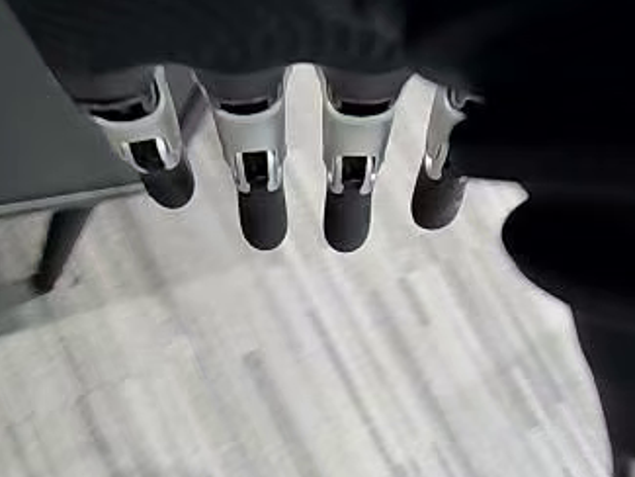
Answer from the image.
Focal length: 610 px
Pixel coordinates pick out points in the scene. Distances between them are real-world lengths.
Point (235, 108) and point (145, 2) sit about 2.4 inches from each other.
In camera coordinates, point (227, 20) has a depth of 3.1 inches.
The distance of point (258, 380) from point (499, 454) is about 14.5 inches.
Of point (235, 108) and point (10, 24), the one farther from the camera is point (10, 24).
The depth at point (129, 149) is 5.6 inches.
